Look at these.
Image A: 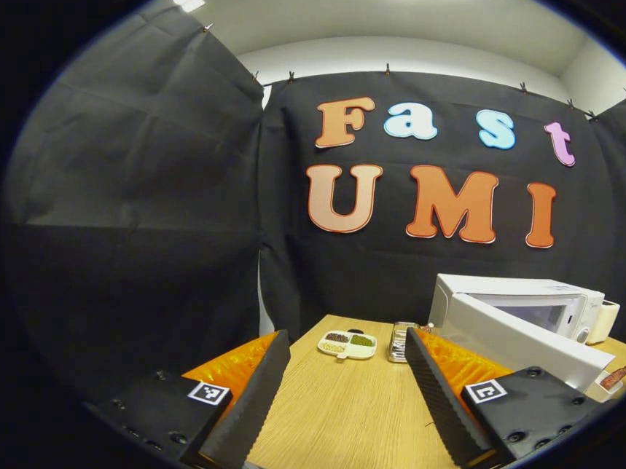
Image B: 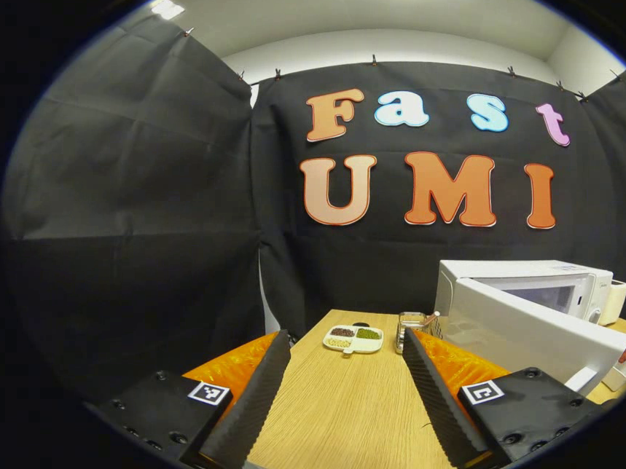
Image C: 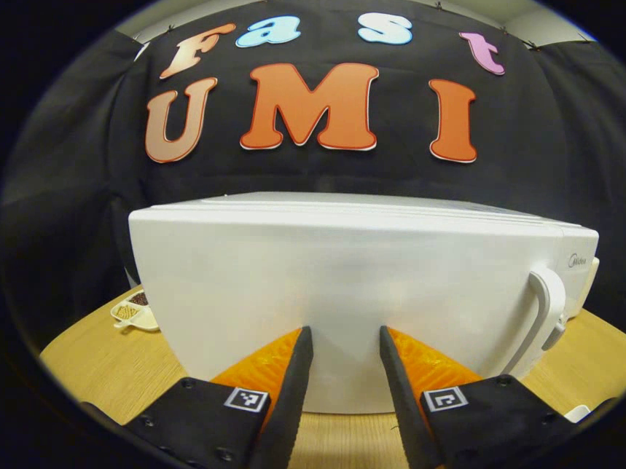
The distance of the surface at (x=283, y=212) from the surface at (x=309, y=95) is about 55.8 cm.
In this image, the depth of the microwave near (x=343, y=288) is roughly 13.0 cm.
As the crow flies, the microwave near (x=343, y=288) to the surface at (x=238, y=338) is 9.6 cm.
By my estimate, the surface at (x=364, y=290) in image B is 90.6 cm from the camera.
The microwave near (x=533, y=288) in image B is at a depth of 29.9 cm.
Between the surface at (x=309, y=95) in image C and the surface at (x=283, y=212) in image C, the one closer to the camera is the surface at (x=283, y=212) in image C.
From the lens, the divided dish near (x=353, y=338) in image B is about 59.6 cm away.
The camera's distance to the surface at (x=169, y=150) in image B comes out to 61.5 cm.
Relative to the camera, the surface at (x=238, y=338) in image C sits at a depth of 15.6 cm.
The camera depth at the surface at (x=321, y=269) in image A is 99.0 cm.
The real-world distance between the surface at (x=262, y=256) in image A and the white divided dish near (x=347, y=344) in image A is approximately 64.8 cm.
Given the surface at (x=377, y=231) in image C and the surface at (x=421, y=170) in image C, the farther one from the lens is the surface at (x=421, y=170) in image C.
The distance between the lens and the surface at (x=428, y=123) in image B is 77.4 cm.
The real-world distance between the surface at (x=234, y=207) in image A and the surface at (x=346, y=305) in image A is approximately 66.2 cm.
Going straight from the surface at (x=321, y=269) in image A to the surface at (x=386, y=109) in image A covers 87.8 cm.
